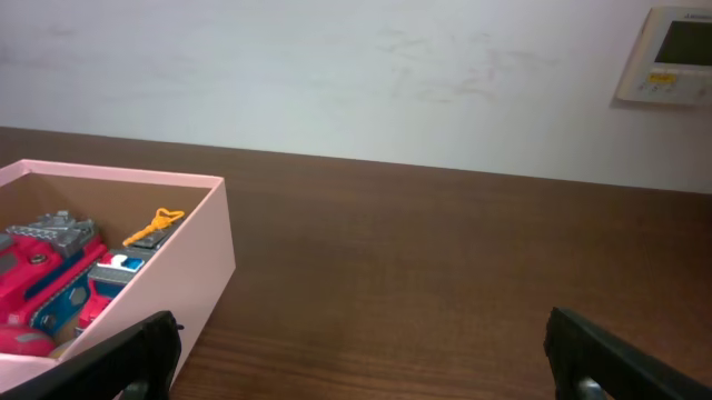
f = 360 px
**Question:** How much do I need to move up or down, in my own frame, to center the gripper on the red ball near [26, 340]? (Unit: centimetres) Return JSON. Positive means up.
**Answer:** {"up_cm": -10.2}

